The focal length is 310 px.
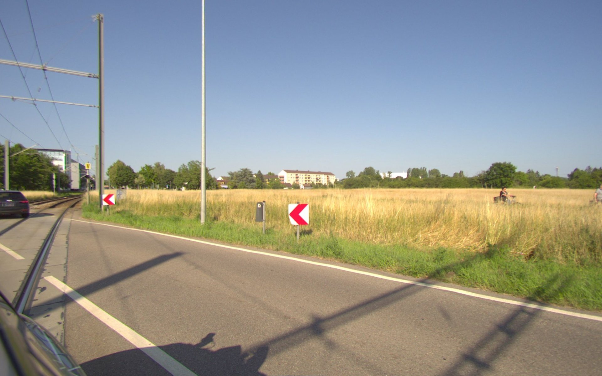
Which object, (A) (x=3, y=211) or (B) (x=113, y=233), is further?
(A) (x=3, y=211)

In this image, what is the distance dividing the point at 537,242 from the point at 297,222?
5.52 m

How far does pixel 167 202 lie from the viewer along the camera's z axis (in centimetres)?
1484

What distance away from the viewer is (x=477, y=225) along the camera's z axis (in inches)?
261

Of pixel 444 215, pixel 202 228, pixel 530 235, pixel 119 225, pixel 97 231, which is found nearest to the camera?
pixel 530 235

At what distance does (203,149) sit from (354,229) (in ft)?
18.3

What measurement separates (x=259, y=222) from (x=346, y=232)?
3112mm

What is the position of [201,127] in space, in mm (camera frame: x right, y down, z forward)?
(-3110, -1898, 10255)

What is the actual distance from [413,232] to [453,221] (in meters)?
1.00

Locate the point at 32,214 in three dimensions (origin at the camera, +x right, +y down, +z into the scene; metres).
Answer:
(-13.20, 1.34, 15.65)

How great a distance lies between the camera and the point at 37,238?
921cm

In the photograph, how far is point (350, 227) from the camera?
806 centimetres

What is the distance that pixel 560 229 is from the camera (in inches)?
275

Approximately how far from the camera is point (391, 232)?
293 inches

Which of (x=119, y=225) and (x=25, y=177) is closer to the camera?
(x=119, y=225)

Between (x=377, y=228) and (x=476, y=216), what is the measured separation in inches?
100

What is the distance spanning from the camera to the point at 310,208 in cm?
761

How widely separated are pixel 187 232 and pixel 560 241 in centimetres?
871

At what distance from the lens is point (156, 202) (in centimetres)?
1561

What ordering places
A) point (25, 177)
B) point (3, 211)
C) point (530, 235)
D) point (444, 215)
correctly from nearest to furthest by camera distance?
point (530, 235), point (444, 215), point (3, 211), point (25, 177)

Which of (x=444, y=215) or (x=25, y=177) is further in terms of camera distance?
(x=25, y=177)

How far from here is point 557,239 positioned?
574 cm

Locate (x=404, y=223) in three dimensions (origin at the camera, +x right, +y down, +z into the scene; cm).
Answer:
(258, 84, 743)
